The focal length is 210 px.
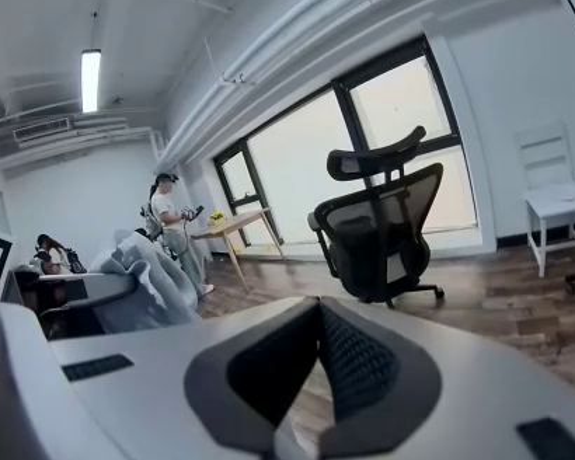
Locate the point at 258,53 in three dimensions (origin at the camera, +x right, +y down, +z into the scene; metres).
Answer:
(-0.260, -1.304, 1.267)

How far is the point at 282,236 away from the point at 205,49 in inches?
110.48

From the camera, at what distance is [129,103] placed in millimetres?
2961

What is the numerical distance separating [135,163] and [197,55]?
2.23 m

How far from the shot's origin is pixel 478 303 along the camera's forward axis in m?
0.91

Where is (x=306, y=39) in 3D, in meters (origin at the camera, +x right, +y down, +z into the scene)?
(0.102, -1.438, 1.219)

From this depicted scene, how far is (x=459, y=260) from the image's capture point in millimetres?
1325

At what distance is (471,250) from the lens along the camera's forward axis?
1.28 meters

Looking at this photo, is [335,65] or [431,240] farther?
[431,240]

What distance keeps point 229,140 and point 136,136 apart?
79.06 inches

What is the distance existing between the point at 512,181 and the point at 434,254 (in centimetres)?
82.3

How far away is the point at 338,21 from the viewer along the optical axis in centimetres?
105.6

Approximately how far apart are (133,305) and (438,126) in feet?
6.54

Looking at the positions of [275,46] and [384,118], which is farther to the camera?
[384,118]

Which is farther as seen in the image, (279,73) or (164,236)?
(164,236)

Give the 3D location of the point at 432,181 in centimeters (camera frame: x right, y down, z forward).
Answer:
(53.0, -16.4, 65.1)

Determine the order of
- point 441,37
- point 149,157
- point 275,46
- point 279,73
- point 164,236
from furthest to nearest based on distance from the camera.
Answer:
point 149,157, point 164,236, point 279,73, point 275,46, point 441,37

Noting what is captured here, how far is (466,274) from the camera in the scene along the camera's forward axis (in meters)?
1.16

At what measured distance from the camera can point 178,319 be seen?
24.1 cm

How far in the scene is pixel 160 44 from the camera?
1974 mm

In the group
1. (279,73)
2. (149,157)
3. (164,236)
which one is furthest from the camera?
(149,157)

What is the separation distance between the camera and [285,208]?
113.91 inches

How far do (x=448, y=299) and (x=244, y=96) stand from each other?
8.487ft
